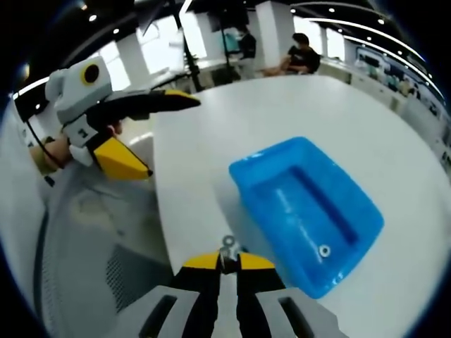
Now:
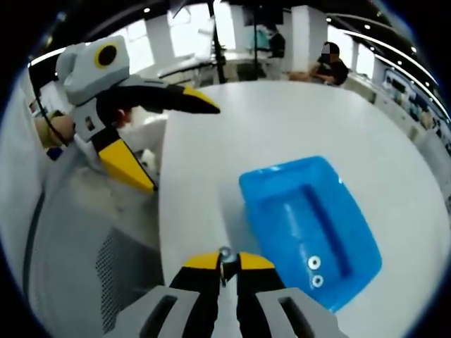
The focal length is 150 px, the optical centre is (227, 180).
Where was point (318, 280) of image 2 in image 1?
[325, 250]
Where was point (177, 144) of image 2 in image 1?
[167, 152]
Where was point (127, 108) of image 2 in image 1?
[116, 122]
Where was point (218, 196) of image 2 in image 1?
[213, 191]
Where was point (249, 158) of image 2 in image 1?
[236, 153]
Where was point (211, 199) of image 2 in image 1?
[207, 195]
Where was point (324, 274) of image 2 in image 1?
[330, 244]
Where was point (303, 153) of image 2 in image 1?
[286, 139]
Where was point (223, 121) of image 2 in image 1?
[206, 122]
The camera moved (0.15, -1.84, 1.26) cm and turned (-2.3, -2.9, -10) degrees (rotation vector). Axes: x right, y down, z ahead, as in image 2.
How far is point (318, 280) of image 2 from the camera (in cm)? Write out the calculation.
Same point in image 1: (325, 250)
Lens distortion: too large to triangulate
Depth ≈ 12.1 cm
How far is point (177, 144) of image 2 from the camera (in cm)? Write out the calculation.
Same point in image 1: (167, 152)
Lens distortion: too large to triangulate
Depth ≈ 29.9 cm
